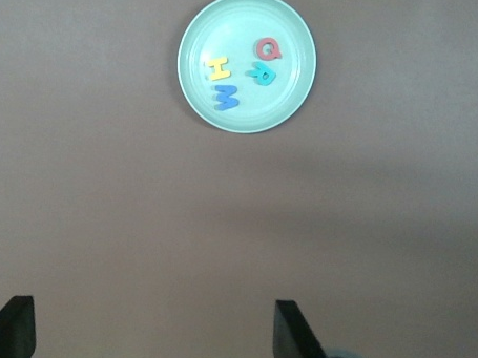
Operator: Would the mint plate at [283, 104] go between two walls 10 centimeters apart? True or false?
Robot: false
